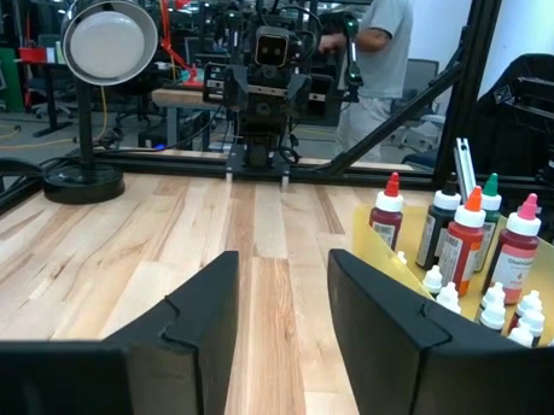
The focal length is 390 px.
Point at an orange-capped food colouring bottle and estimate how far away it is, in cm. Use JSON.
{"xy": [464, 238], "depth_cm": 40.7}
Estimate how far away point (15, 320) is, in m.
0.348
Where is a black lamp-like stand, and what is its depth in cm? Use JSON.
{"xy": [86, 181], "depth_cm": 61.7}
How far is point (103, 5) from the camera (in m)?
0.500
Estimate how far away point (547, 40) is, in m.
2.869
